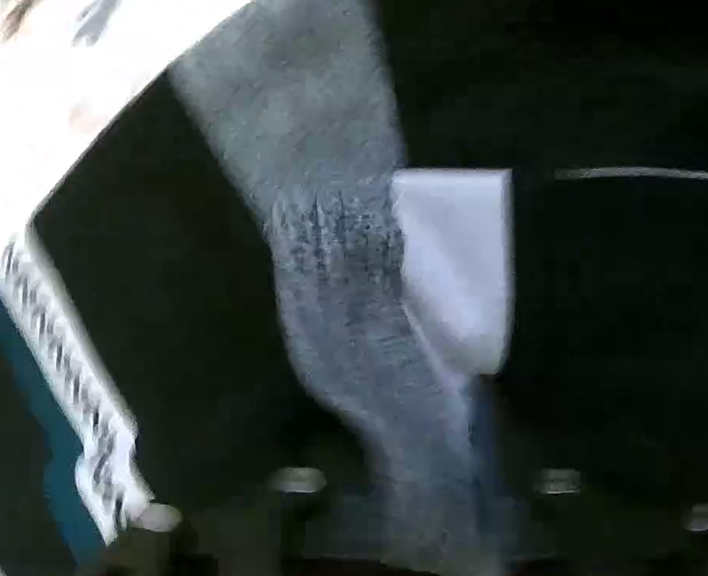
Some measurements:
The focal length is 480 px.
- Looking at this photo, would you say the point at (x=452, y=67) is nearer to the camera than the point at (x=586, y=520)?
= No
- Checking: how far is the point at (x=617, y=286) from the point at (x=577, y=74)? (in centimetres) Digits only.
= 4
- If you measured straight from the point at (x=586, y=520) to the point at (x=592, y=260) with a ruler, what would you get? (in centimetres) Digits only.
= 5
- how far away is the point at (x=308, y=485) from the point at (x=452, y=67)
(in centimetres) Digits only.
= 9
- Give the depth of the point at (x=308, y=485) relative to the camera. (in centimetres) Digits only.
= 8
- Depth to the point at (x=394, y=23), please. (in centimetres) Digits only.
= 10
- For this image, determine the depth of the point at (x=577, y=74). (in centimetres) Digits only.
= 8
